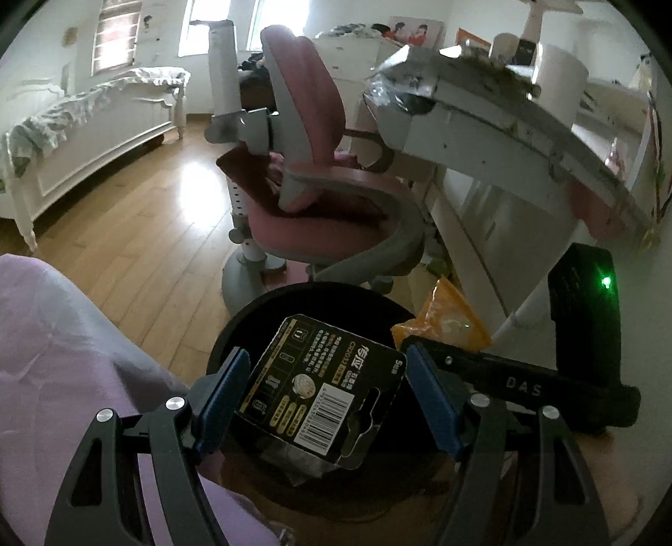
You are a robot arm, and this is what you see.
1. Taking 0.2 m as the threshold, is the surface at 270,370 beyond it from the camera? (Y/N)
N
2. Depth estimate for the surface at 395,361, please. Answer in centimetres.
approx. 12.6 cm
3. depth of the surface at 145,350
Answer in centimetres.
approx. 65.3 cm
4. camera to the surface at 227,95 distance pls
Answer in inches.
approx. 18.9 in
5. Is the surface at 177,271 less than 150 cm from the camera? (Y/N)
Y
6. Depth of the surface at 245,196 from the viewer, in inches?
approx. 23.9 in
